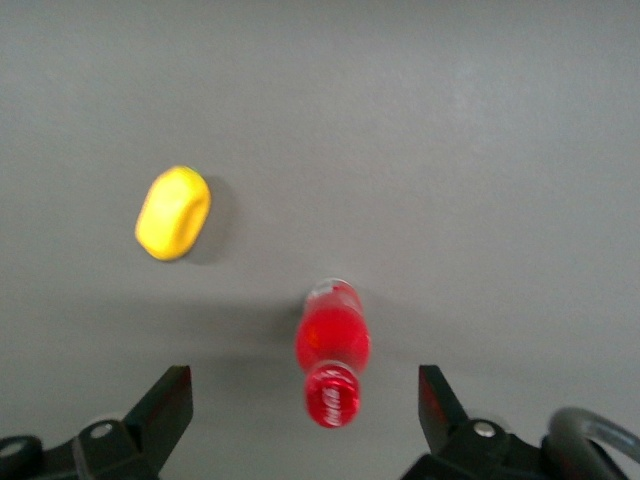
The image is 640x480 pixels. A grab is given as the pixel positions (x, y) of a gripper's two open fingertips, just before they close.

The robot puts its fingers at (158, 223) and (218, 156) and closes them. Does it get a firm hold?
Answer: No

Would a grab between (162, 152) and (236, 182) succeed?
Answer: No

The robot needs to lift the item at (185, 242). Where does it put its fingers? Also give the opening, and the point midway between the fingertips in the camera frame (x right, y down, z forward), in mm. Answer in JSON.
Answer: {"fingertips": [[161, 260], [211, 173]], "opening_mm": 89, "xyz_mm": [-122, -20, 339]}

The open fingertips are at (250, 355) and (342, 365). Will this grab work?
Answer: No

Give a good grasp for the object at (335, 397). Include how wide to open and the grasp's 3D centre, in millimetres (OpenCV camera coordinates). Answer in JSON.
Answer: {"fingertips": [[285, 376], [374, 371]], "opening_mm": 47, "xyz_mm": [3, 71, 203]}

